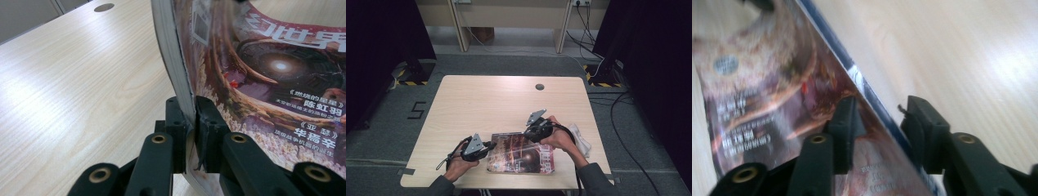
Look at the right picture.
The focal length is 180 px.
Q: Determine whether the spot at [927, 108] is positioned at a distance of less than 61 millimetres from the camera.
Options: Yes | No
A: No
Q: Distance from the spot at [915, 66] to the spot at [1003, 116]?
Options: 169 millimetres | 114 millimetres
A: 114 millimetres
Q: Compute the depth of the spot at [1024, 54] in camera coordinates.
Options: 59 millimetres | 116 millimetres | 30 millimetres | 231 millimetres
A: 231 millimetres
Q: How much distance separates the camera from the spot at [753, 81]?
Options: 536 millimetres | 311 millimetres | 924 millimetres | 180 millimetres
A: 180 millimetres
Q: Give the depth of the spot at [1003, 116] relative to the camera.
Options: 199 millimetres | 104 millimetres
A: 199 millimetres
Q: Give me the range from the camera to the spot at [864, 12].
Options: 97 millimetres | 228 millimetres | 349 millimetres | 149 millimetres
A: 228 millimetres
Q: Report the depth value at the spot at [915, 66].
Options: 20 millimetres | 95 millimetres | 205 millimetres | 44 millimetres
A: 205 millimetres
